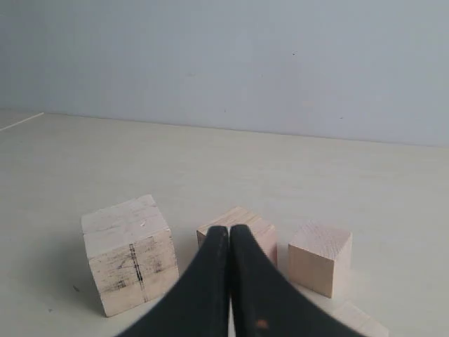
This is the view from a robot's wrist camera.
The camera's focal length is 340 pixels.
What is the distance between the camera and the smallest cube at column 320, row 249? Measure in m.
0.336 m
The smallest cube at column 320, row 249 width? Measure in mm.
67 mm
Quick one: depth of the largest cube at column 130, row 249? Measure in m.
0.328 m
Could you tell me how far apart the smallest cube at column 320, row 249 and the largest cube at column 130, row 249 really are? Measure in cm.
18.2 cm
